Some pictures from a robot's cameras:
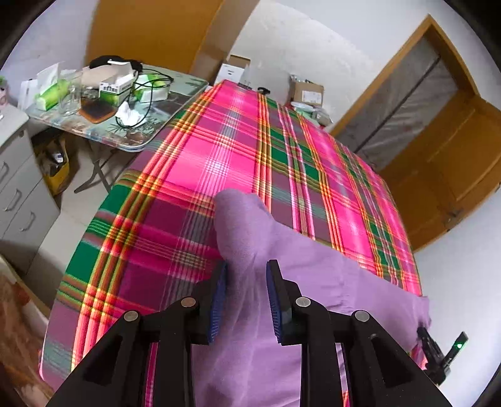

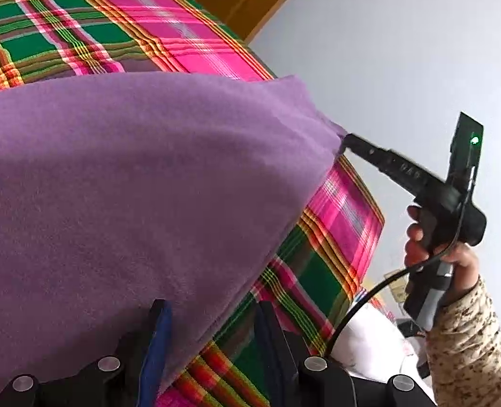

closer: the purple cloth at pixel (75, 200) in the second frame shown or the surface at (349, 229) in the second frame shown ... The purple cloth at pixel (75, 200) in the second frame shown.
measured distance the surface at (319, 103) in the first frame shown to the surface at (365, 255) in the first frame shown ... 1.109 m.
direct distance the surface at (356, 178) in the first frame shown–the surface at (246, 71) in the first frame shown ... 1.085 m.
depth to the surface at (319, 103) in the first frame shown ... 1.052 m.
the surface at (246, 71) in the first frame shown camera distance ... 1.067 m.
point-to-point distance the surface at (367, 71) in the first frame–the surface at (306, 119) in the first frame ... 0.976 m.
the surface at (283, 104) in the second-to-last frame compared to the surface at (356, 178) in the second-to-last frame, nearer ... The surface at (356, 178) in the second-to-last frame.
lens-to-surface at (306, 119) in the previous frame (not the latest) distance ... 0.572 m.
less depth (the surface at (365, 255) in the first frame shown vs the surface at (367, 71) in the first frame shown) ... The surface at (365, 255) in the first frame shown.
